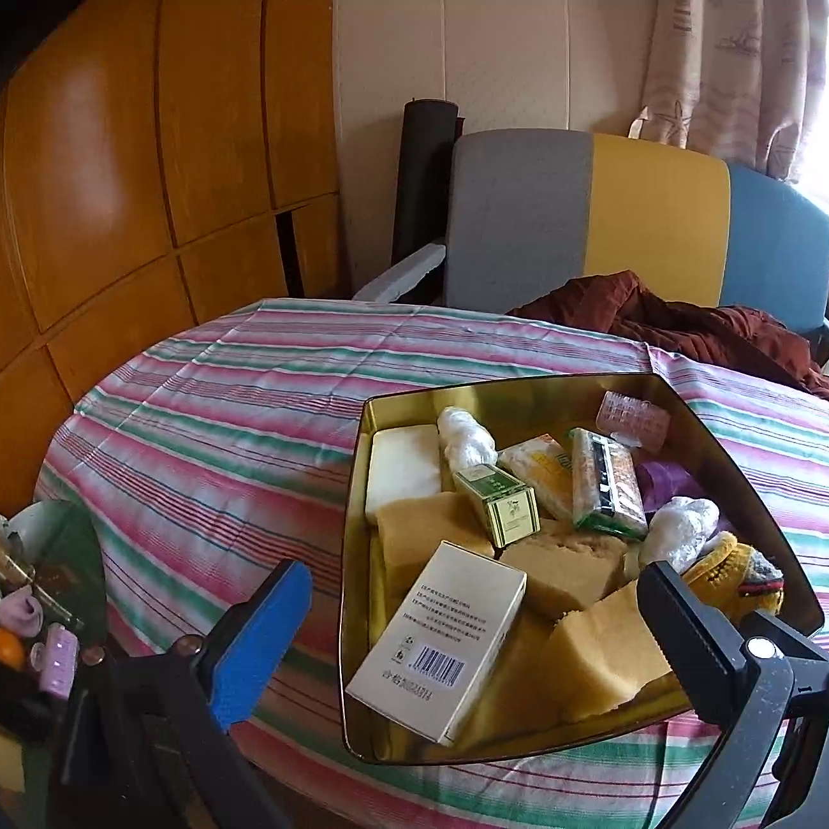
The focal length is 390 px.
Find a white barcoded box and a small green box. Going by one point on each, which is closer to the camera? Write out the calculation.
White barcoded box: at (438, 645), depth ~ 16.5 cm
Small green box: at (498, 504), depth ~ 22.8 cm
Depths: 16.5 < 22.8
Answer: white barcoded box
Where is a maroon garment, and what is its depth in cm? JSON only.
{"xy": [699, 326], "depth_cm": 56.8}
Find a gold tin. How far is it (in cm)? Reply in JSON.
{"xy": [356, 511], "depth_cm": 24.7}
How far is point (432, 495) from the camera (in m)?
0.26
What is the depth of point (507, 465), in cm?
31.0
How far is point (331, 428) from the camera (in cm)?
37.8
